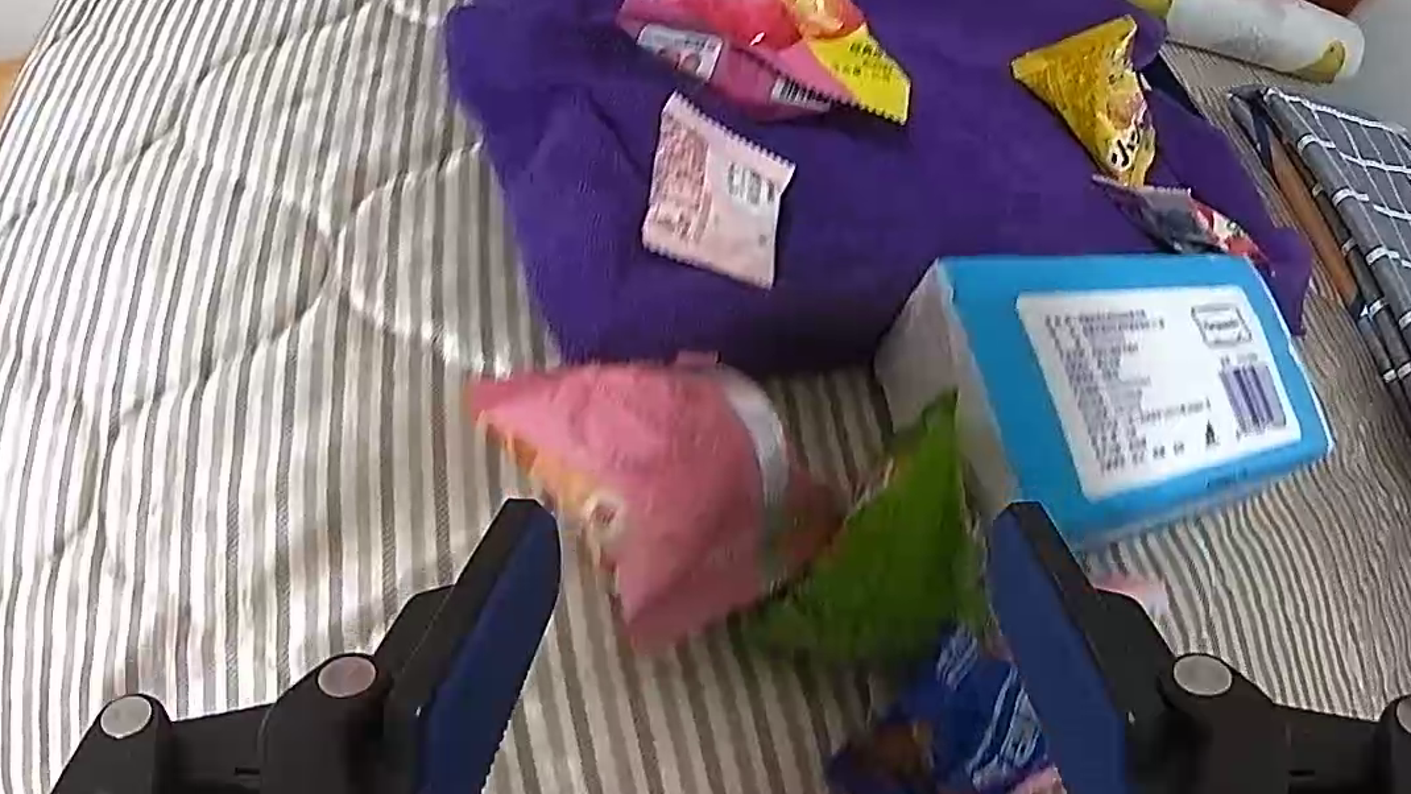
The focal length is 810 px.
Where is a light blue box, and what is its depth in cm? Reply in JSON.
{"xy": [1128, 393], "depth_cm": 22.5}
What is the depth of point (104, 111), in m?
0.24
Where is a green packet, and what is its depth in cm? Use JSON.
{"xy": [893, 578], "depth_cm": 19.1}
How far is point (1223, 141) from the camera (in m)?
0.38
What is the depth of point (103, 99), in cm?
24.0
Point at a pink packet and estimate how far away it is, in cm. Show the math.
Position in the image: (718, 191)
Edge pixels: (651, 178), (779, 202)
Size in pixels = sqrt((779 - 651)^2 + (202 - 178)^2) = 130 px
Real size: about 4.4 cm
Distance = focal length * real size / size in pixels = 810 * 4.4 / 130 = 27.4 cm
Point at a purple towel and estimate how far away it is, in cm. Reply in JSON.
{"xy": [988, 173], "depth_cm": 34.4}
